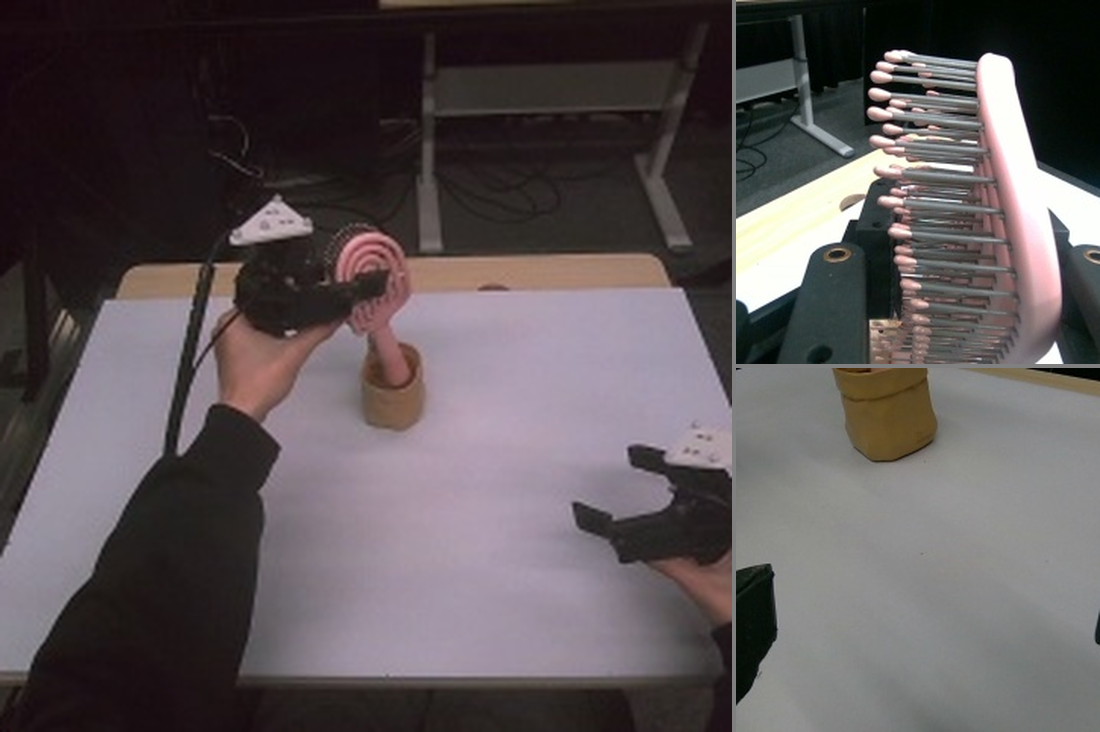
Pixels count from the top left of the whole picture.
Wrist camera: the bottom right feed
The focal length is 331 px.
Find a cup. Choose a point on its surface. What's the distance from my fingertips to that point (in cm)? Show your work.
Where the fingertips would meet: at (928, 568), depth ≈ 11.2 cm
Cup: at (887, 414), depth ≈ 26.9 cm
Forward = object depth - fingertip depth = 26.9 - 11.2 = 15.7 cm
Right of the fingertips ≈ -2.1 cm
Down from the fingertips ≈ -11.7 cm
Total distance = sqrt(forward^2 + right^2 + down^2) = sqrt(15.7^2 + (-2.1)^2 + (-11.7)^2) = 19.7 cm
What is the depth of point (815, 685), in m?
0.17
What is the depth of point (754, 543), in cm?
24.8
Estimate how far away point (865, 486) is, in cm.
27.9
